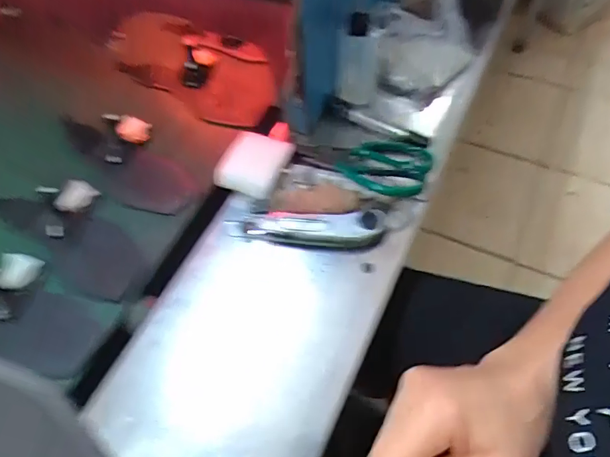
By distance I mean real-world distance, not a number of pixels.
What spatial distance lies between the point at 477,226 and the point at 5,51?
4.467 feet

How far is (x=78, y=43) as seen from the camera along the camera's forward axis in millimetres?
591

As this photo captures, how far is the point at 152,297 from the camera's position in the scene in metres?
0.479

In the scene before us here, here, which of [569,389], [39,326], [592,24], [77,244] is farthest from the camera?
[592,24]

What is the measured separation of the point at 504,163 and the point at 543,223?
1.091 feet

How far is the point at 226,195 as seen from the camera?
50.8cm

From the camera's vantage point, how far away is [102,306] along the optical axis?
1.551ft

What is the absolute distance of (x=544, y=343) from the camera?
0.302 metres

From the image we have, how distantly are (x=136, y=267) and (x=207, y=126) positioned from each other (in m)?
0.220

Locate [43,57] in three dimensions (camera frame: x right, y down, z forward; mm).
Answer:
(-366, -239, 634)

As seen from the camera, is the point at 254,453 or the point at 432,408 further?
the point at 254,453

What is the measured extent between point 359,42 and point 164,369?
418 mm

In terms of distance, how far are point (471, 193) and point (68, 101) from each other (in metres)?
1.176

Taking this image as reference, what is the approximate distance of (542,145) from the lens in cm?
172.0

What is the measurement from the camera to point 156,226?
51.2 centimetres

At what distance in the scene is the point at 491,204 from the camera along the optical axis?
149.5cm

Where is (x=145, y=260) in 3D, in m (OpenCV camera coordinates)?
(-0.172, 0.035, 0.488)

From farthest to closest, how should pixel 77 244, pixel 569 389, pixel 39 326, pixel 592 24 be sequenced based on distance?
1. pixel 592 24
2. pixel 77 244
3. pixel 39 326
4. pixel 569 389

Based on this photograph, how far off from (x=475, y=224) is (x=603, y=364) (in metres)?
1.361

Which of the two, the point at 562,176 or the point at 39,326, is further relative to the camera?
the point at 562,176

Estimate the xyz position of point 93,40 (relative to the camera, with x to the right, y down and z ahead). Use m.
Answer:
(-0.275, -0.245, 0.587)

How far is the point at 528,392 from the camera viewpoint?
0.263 m

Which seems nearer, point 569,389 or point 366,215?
point 569,389
